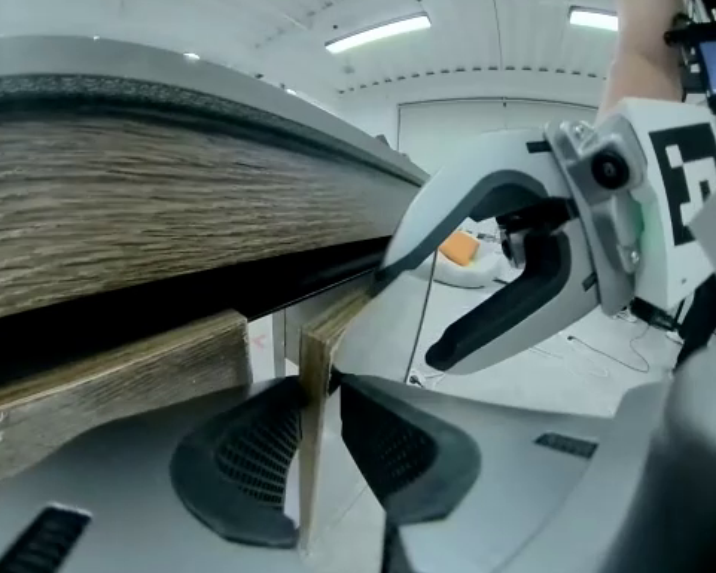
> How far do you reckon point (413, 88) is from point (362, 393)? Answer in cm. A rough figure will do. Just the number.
456
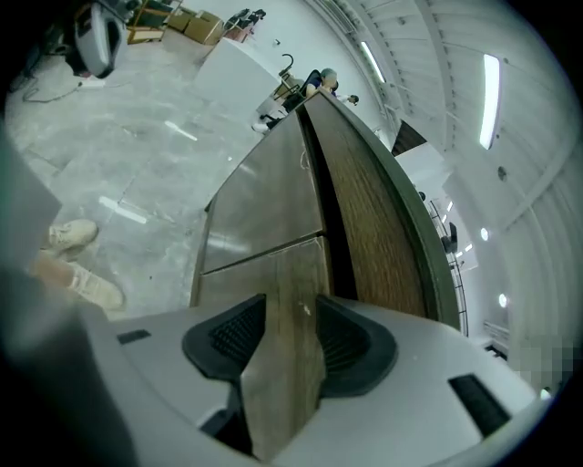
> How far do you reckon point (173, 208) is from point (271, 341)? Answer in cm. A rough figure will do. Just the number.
75
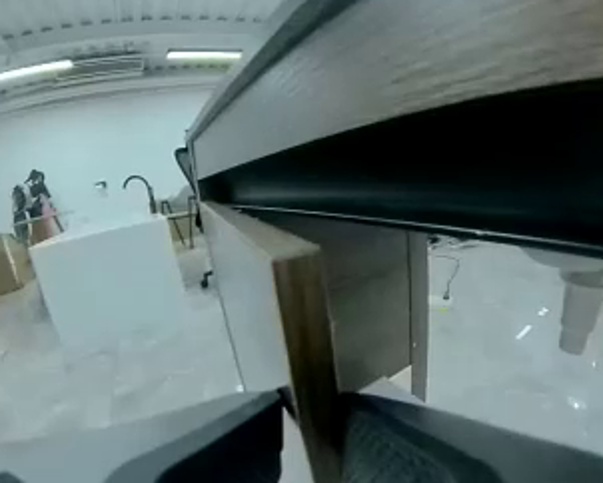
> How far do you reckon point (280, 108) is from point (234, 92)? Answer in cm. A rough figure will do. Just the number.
7
